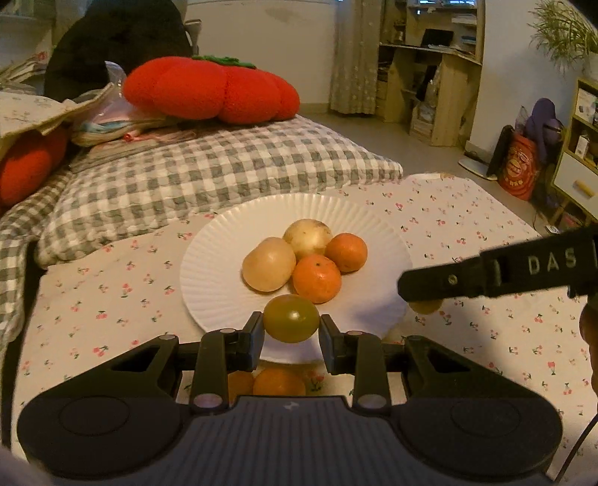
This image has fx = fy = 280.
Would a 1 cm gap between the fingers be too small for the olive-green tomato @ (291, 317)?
Yes.

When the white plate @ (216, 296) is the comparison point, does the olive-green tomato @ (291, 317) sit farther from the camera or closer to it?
Closer.

